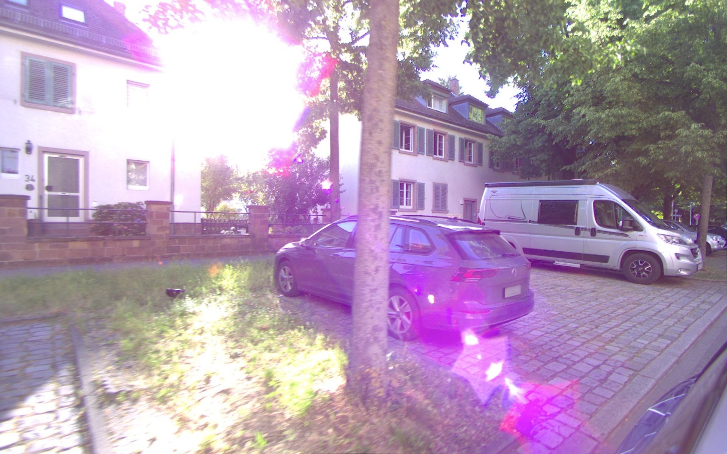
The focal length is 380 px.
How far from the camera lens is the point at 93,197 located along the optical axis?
1210 centimetres

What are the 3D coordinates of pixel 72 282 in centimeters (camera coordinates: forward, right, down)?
(588, -448, 90)

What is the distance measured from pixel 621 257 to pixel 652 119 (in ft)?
13.0

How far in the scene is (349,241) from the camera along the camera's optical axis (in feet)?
17.8

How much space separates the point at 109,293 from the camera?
5.50 meters

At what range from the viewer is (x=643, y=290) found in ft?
25.8

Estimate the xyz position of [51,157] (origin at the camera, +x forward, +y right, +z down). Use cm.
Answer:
(1207, -986, -201)

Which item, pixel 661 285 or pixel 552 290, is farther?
pixel 661 285

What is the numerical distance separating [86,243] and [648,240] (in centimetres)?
1359

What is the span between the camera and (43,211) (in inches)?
466

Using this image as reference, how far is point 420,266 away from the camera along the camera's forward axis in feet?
14.3

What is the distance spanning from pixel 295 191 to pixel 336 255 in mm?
12020

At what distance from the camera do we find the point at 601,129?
1116cm

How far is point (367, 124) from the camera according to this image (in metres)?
2.67

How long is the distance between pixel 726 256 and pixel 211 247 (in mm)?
21042

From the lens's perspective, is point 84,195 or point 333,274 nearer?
point 333,274

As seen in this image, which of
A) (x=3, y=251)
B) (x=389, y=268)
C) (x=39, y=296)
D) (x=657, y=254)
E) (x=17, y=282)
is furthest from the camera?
(x=657, y=254)

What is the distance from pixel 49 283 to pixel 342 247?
4533 mm

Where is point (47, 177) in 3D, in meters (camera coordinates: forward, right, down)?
(11.97, -9.90, -1.38)

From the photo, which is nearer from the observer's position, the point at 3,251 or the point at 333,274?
the point at 333,274

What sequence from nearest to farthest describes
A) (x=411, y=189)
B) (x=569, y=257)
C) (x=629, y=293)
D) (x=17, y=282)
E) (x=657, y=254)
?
(x=17, y=282), (x=629, y=293), (x=657, y=254), (x=569, y=257), (x=411, y=189)

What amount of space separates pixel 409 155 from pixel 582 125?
7.98 meters

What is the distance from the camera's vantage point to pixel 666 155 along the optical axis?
1029 cm
